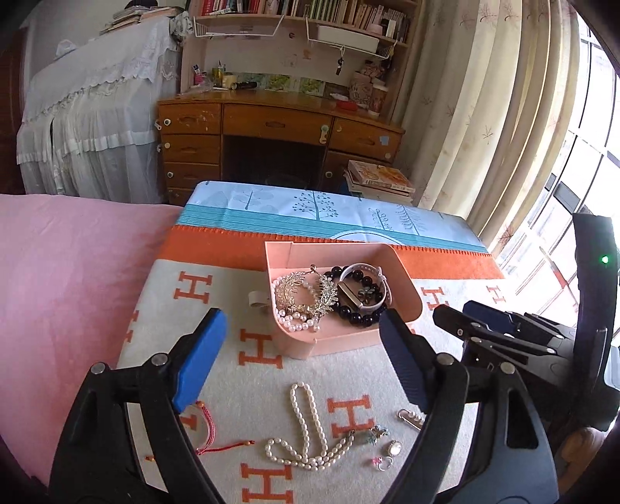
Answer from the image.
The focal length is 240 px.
depth at pixel (429, 182) - 33 in
pixel (417, 232) camera range - 18 in
range pixel (417, 232) to pixel (237, 75) - 57 in
closer to viewer pixel (214, 414) vs pixel (446, 365) - Pixel (446, 365)
pixel (321, 199) depth value - 19 in
depth order pixel (237, 75) vs pixel (180, 227) - farther - Pixel (237, 75)
pixel (214, 414) ↔ pixel (446, 365) distance - 8 in
dist pixel (321, 199) to pixel (429, 182) - 24 in
